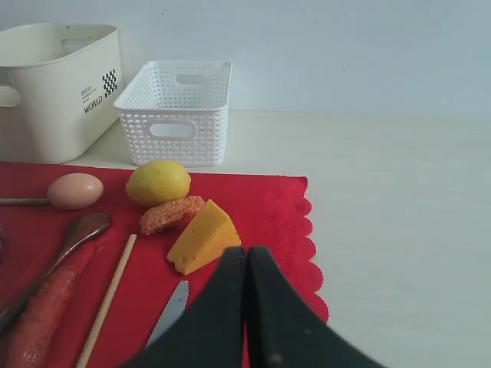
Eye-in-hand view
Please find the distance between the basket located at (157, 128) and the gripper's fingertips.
40.1 cm

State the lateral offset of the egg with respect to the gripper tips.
18.4 cm left

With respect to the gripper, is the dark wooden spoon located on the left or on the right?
left

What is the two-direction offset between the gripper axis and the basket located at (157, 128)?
11.0 cm left; 5.0 cm down

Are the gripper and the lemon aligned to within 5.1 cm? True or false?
false

